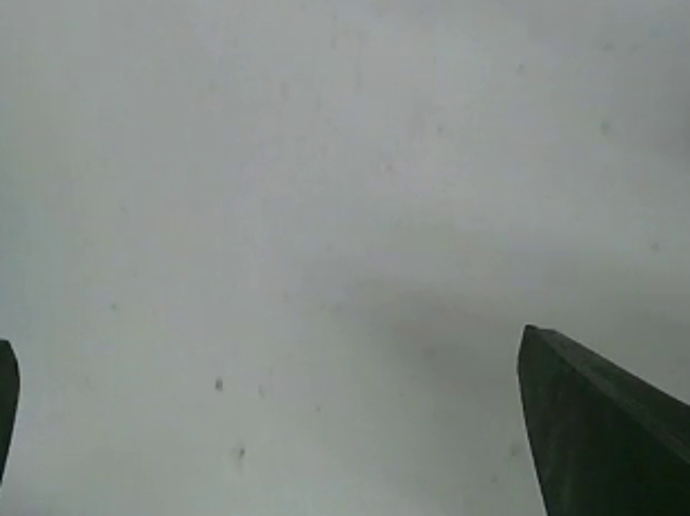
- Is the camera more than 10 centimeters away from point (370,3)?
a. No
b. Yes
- b. Yes
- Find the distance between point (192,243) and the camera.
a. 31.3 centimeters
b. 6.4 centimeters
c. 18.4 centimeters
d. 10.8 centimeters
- a. 31.3 centimeters
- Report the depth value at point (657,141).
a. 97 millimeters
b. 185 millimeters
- b. 185 millimeters
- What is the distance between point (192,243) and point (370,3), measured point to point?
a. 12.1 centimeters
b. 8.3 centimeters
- a. 12.1 centimeters
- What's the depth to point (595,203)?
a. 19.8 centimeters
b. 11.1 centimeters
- a. 19.8 centimeters
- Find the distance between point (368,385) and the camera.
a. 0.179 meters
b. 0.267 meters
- b. 0.267 meters
